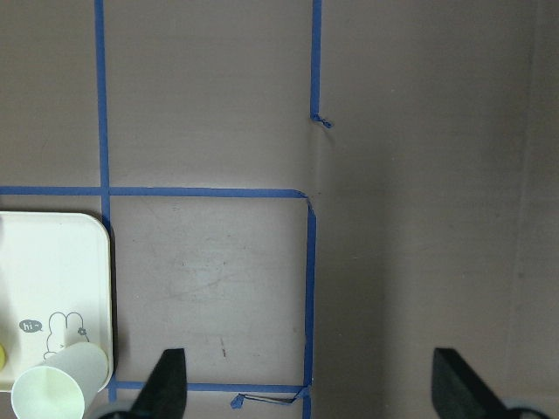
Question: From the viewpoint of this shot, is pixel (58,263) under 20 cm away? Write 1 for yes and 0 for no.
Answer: 0

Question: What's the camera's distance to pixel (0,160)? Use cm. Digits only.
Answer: 46.7

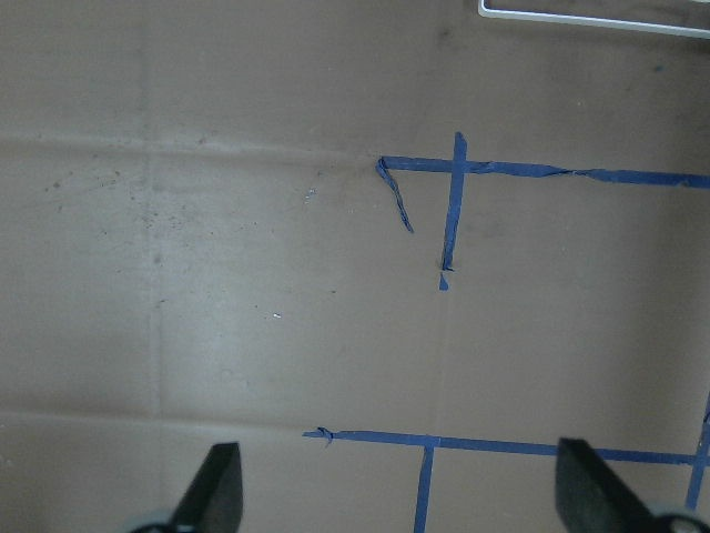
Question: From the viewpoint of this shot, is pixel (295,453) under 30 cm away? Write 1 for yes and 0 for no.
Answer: 0

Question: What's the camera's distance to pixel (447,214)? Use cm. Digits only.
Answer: 42.1

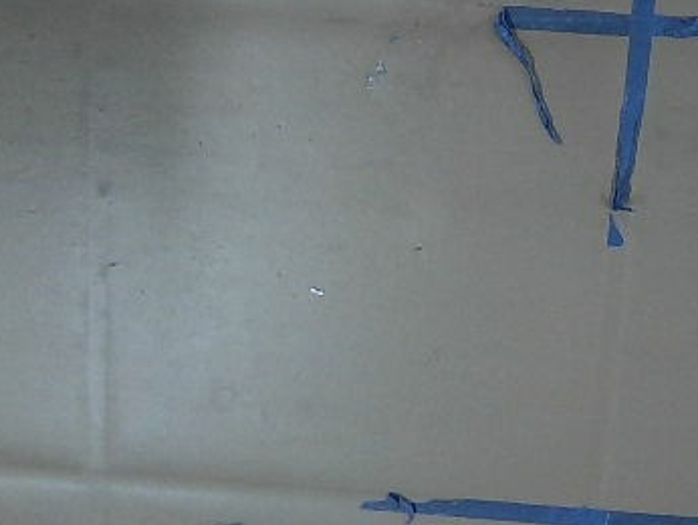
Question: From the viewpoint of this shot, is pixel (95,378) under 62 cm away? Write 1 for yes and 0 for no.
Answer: 1

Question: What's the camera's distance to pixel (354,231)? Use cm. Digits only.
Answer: 44.7

